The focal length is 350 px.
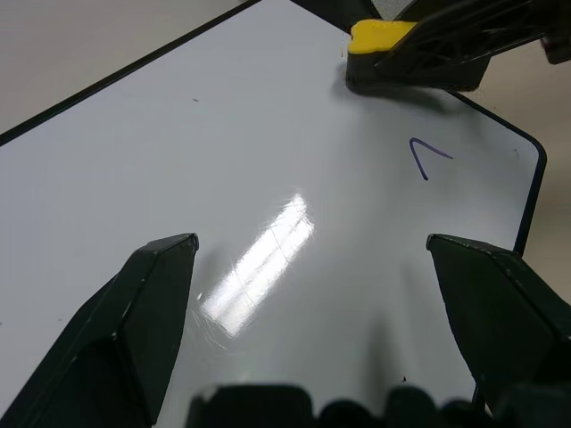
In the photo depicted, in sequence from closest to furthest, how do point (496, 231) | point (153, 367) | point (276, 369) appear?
point (153, 367)
point (276, 369)
point (496, 231)

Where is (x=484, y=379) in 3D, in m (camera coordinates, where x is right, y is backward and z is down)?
(0.043, -0.074, 0.035)

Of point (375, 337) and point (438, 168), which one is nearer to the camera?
point (375, 337)

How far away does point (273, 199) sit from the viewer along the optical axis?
0.469 ft

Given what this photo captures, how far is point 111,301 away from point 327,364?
0.074 meters

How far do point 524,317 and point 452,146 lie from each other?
0.457 feet

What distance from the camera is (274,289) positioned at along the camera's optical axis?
123 mm

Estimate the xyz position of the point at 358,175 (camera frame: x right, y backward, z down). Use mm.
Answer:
(34, -161, -19)

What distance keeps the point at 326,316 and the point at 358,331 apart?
12 millimetres

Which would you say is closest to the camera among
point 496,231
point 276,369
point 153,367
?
point 153,367

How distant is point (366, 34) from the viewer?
16.9 centimetres

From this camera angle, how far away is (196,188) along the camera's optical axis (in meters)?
0.138

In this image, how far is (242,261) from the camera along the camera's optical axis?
126 mm

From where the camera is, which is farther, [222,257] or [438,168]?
[438,168]

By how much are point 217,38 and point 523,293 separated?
0.603 feet

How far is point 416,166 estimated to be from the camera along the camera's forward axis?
17.2cm

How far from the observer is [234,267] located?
0.124 metres

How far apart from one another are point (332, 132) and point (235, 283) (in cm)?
9.2

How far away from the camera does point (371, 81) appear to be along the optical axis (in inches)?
6.94

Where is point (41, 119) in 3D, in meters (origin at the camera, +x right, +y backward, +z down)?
(-0.097, -0.140, -0.039)

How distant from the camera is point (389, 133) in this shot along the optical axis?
0.592ft

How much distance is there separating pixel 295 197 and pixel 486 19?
0.336 ft

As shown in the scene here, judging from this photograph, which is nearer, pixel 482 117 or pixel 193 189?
pixel 193 189
